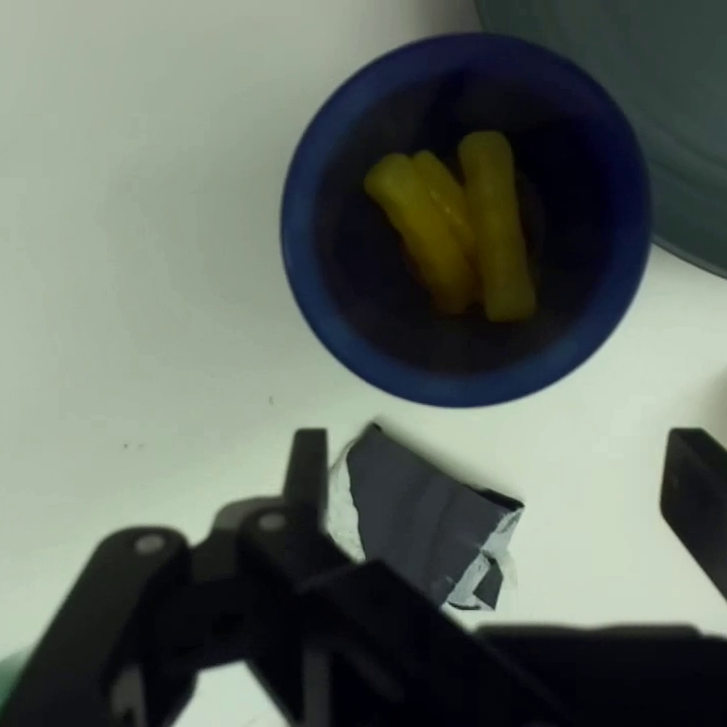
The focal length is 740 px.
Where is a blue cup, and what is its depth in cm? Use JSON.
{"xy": [450, 87], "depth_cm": 17.1}
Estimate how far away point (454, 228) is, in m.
0.190
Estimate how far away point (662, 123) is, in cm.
23.2
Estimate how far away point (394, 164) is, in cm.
18.3
